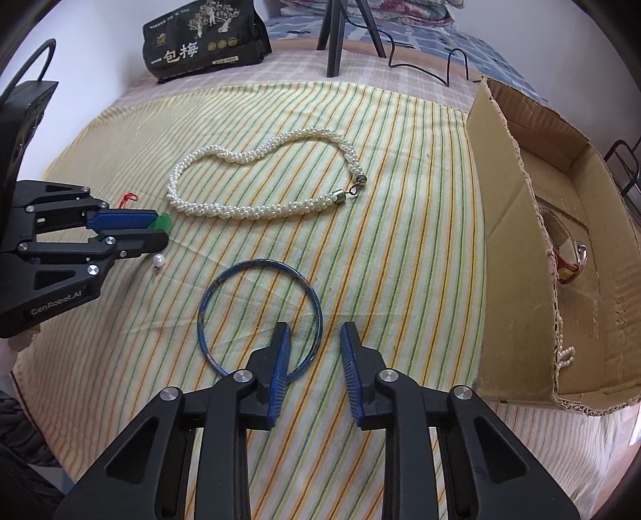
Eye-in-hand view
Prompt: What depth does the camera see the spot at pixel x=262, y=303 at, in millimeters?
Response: 129 millimeters

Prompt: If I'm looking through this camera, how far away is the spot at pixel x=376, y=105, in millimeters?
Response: 197 millimeters

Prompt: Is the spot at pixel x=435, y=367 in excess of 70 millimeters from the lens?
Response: yes

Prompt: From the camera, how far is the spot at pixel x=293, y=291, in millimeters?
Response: 131 millimeters

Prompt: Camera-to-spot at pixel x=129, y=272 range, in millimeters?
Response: 141 millimeters

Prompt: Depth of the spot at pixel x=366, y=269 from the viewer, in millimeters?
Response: 132 millimeters

